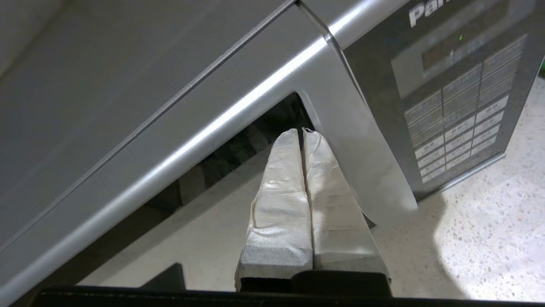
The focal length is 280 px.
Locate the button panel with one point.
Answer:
[464,115]

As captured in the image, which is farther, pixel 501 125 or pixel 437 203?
pixel 437 203

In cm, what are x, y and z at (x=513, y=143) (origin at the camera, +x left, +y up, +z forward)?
(-25.3, 1.2, 28.4)

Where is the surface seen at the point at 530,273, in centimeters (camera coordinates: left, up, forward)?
(-23.0, -10.6, 24.2)

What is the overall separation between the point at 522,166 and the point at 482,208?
0.057 meters

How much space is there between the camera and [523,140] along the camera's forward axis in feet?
0.920

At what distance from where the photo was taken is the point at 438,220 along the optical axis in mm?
291

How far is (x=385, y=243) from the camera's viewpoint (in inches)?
12.14

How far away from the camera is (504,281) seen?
0.813 ft

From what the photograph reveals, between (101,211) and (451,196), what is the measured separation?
0.323m

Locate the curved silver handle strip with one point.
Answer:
[357, 158]

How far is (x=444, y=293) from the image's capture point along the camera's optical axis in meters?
0.273

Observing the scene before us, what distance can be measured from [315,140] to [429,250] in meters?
0.249

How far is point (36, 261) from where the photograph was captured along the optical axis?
0.147 metres

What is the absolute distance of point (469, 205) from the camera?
0.282m

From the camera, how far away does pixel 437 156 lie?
0.220 meters

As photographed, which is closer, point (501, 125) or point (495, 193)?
point (501, 125)

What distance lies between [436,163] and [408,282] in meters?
0.138
